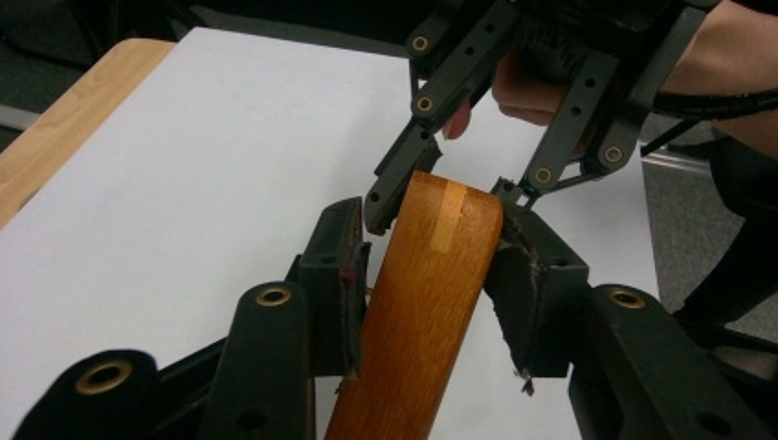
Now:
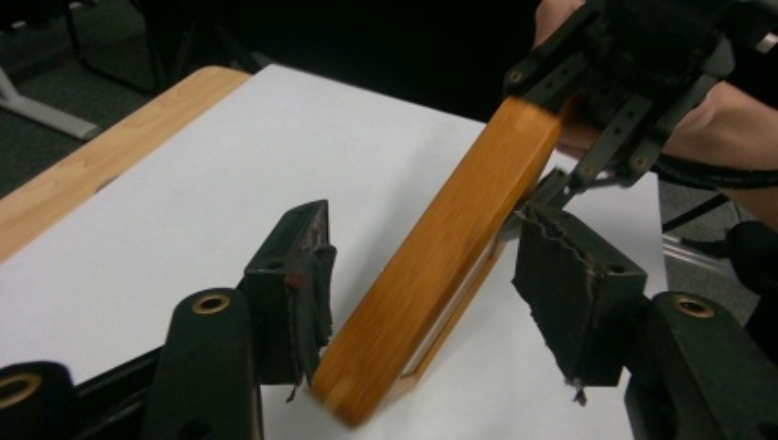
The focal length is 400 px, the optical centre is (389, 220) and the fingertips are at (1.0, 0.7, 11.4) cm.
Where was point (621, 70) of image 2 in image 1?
[567, 16]
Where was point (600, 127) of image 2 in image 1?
[557, 85]
